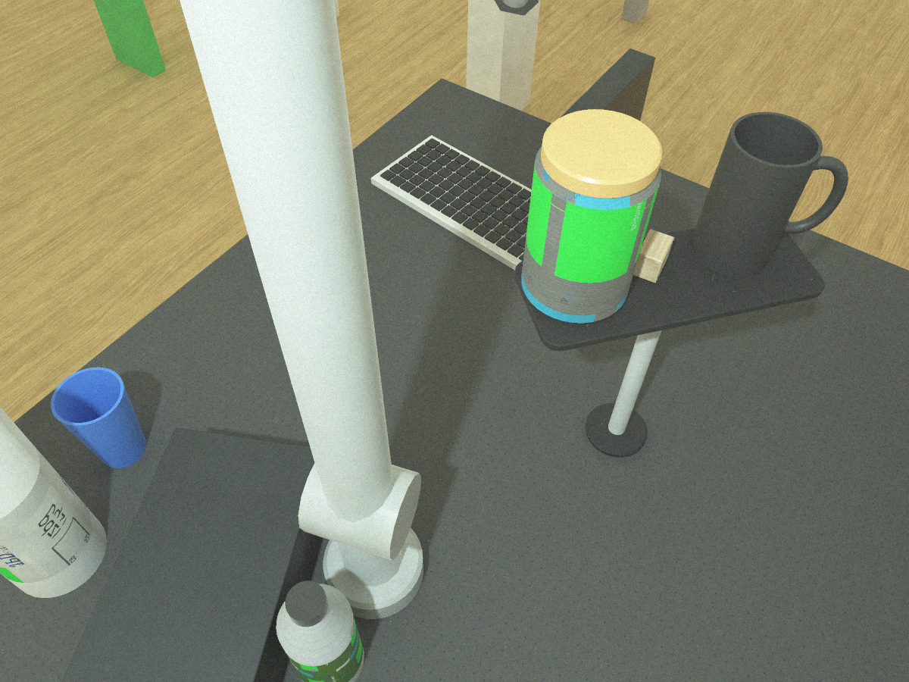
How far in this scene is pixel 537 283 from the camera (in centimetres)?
57.4

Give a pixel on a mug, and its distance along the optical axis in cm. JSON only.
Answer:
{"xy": [761, 192], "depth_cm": 55.5}

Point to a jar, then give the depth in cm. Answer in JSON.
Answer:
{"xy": [588, 213], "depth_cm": 49.5}

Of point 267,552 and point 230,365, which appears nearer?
point 267,552

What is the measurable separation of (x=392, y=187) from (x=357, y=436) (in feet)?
2.083

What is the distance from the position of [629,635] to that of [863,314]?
519mm

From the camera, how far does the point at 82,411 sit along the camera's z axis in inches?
30.04

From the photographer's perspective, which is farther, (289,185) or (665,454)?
(665,454)

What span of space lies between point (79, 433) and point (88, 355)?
1175 mm

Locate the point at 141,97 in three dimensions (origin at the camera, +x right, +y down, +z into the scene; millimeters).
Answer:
(-1009, -785, 2408)

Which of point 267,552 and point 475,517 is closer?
point 267,552

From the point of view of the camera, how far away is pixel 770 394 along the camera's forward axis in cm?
85.4

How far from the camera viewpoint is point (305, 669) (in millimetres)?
594

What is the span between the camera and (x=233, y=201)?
6.922 feet

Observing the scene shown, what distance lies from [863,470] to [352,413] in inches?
24.08

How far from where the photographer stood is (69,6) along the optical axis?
2749mm

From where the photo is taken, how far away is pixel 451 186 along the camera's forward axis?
104.4cm

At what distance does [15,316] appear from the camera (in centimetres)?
184.5

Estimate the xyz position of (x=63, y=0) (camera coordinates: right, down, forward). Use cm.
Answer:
(-145.3, -126.5, 277.5)
